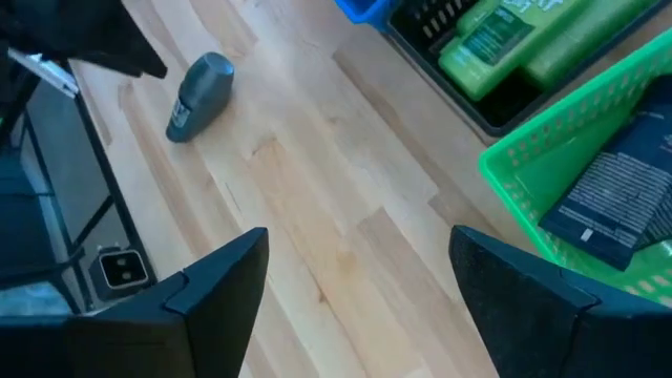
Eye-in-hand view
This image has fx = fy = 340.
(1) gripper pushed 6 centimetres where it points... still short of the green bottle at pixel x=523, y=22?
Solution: yes
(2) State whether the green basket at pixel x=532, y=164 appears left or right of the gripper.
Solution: Right for the green basket at pixel x=532, y=164.
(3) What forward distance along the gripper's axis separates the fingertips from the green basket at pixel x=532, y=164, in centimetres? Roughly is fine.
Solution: Approx. 12 centimetres.
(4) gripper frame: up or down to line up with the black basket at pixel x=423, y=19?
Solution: Shift up.
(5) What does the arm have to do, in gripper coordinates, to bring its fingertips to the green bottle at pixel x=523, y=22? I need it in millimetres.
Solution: Go 93 millimetres right, 76 millimetres up and 111 millimetres forward.
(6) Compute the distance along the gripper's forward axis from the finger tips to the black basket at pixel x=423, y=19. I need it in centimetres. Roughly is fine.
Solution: 17 centimetres along the approach axis.
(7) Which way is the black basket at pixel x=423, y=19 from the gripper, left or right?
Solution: Hmm, right.
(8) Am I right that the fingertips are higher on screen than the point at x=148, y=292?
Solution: Yes.
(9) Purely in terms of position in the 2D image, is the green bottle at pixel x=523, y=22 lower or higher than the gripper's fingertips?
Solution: In the 2D image, the green bottle at pixel x=523, y=22 appears higher than the gripper's fingertips.
